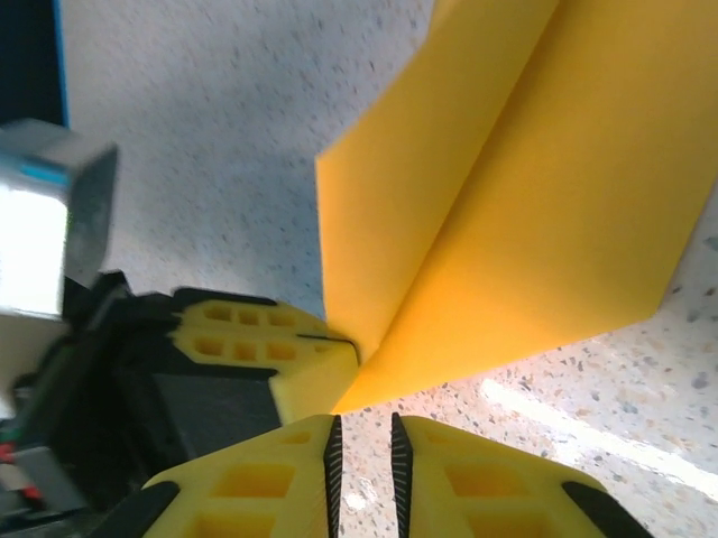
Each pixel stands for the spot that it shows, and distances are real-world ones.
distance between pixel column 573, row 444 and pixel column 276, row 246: 16.2 cm.
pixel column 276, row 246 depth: 23.2 cm.
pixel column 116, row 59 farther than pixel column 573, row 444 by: 24.6 cm.
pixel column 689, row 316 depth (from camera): 10.7 cm.
